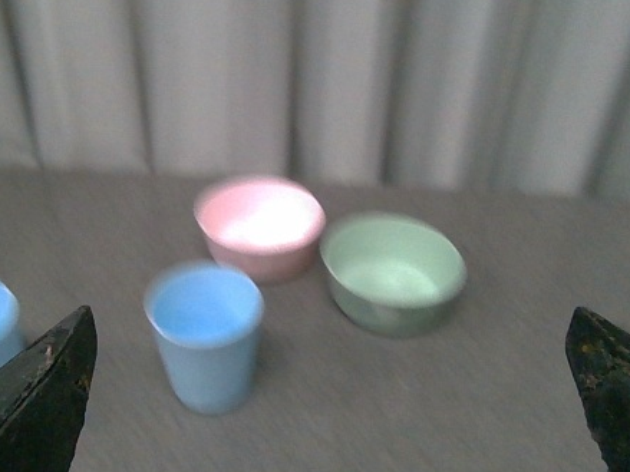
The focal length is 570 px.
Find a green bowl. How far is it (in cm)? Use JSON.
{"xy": [395, 271], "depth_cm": 53.7}
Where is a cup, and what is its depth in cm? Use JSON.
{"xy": [204, 307], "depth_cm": 43.0}
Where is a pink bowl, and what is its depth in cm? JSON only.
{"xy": [261, 223], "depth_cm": 60.1}
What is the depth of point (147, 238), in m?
0.587
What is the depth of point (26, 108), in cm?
68.1
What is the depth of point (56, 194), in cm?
65.9
